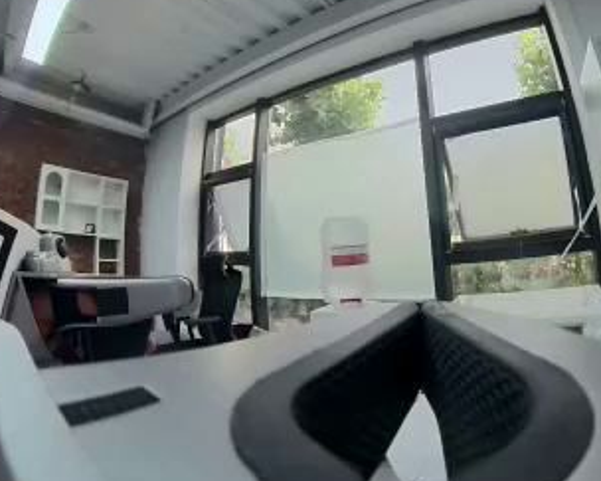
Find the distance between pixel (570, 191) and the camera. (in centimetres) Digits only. 129.6
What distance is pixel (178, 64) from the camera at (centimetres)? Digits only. 285.5
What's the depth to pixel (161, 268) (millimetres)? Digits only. 3564
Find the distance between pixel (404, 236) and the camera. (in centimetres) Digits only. 192.7
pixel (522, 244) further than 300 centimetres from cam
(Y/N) N
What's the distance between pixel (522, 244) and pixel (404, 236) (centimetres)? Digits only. 77.3
